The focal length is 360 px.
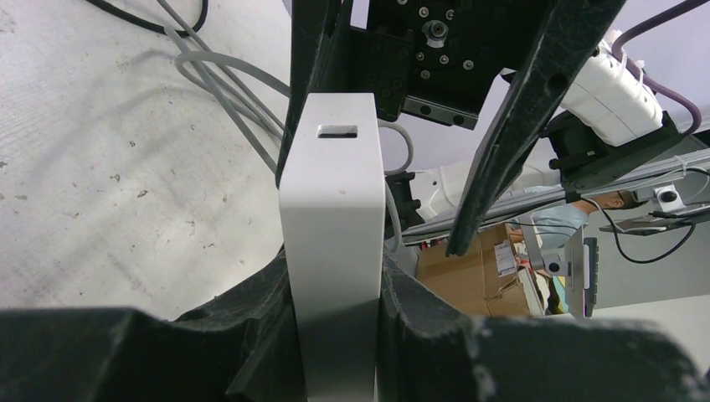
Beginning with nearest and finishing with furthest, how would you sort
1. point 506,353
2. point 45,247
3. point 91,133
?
point 506,353
point 45,247
point 91,133

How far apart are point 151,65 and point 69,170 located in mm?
145

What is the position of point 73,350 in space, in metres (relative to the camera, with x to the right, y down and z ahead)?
(-0.025, 0.013, 0.032)

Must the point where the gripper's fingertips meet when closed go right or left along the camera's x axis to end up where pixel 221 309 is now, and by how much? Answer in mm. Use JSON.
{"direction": "left", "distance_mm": 23}

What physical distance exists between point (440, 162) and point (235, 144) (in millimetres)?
542

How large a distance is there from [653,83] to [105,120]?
0.515 m

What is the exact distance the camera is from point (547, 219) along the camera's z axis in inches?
35.80

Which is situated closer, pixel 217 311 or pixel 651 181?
pixel 217 311

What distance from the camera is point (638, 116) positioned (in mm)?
357

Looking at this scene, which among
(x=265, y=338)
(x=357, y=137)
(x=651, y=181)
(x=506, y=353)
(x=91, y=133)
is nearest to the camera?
(x=506, y=353)

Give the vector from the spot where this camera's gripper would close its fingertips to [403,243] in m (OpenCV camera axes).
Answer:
(0.133, 0.080, 0.780)

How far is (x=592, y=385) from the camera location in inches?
1.16

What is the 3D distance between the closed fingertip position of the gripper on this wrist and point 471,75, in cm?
11.4

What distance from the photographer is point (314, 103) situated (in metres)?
0.113

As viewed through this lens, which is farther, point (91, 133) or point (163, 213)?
point (163, 213)

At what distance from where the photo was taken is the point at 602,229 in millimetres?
739

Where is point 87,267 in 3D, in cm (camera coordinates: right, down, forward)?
(-18.6, 4.4, 25.1)

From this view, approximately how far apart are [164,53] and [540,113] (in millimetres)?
371

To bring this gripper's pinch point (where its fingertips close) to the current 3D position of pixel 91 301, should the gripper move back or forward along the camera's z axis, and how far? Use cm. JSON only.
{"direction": "forward", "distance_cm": 9.8}

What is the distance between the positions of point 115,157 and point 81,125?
1.27 inches

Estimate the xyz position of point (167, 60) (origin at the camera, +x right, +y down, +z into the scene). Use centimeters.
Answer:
(-19.1, -15.0, 37.1)

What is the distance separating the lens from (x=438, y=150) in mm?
836

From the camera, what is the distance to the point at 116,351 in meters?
0.033

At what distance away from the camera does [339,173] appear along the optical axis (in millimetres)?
78

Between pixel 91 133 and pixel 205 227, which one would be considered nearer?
pixel 91 133

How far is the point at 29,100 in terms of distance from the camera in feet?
0.809
